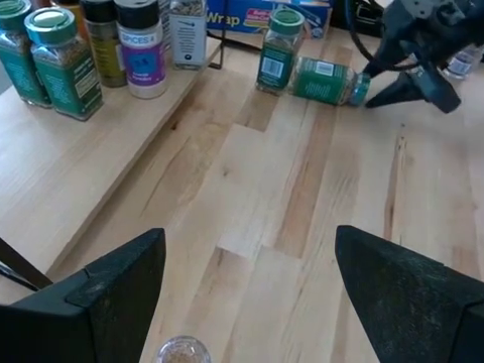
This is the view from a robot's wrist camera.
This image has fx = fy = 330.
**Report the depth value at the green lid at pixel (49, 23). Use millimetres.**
297 millimetres

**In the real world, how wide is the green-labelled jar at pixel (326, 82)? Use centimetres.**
5.5 centimetres

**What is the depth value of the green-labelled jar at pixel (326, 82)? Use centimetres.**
45.7 centimetres

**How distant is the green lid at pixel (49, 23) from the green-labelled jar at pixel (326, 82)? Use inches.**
13.6 inches

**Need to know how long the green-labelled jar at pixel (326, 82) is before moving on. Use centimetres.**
10.7 centimetres

